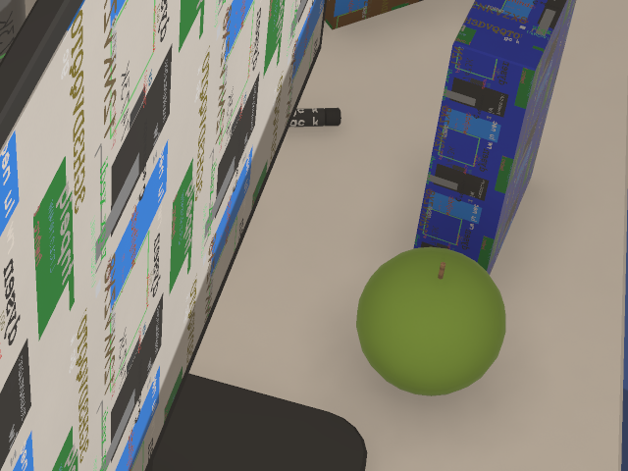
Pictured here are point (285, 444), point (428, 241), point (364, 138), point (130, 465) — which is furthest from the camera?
point (364, 138)

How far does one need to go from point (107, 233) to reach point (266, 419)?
0.337 metres

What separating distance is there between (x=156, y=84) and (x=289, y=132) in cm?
45.4

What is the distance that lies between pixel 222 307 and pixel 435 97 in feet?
0.673

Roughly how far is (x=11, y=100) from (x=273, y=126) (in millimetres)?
416

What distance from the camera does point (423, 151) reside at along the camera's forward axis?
41.18 inches

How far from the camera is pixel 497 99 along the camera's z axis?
874 mm

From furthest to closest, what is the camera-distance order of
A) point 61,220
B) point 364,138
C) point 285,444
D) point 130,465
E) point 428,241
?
1. point 364,138
2. point 428,241
3. point 285,444
4. point 130,465
5. point 61,220

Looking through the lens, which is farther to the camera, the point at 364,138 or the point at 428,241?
the point at 364,138

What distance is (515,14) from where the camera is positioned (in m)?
0.877

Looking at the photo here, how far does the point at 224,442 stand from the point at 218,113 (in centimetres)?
23.1

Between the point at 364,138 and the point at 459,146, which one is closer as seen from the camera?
the point at 459,146

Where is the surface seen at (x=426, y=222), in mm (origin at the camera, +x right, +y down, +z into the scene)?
(58, -7, 953)

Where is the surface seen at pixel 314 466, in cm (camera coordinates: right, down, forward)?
(0.0, 11.2, 88.6)

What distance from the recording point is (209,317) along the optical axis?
824 millimetres

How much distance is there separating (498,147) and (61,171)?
422 mm

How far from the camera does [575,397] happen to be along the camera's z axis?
0.939 meters

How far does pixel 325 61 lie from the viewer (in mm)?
1088

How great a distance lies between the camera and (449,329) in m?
0.884

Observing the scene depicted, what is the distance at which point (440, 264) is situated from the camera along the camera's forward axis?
0.900 metres

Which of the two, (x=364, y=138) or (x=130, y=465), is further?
(x=364, y=138)

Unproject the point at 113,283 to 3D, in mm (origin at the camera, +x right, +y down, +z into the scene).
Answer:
(-67, 16, 608)

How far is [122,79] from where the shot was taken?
21.54 inches
